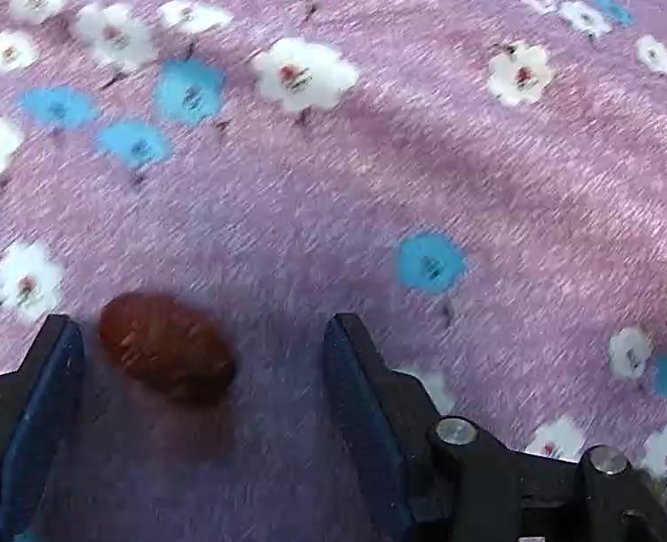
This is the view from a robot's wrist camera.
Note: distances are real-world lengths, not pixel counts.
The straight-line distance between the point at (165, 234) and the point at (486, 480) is 10 centimetres.
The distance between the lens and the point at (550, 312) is 15 centimetres.
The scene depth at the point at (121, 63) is 15 centimetres.
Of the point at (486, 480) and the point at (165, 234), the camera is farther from the point at (165, 234).
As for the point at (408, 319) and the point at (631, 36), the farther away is the point at (631, 36).
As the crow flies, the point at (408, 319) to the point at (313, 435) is 4 centimetres.
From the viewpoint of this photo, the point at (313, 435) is 12 centimetres away.
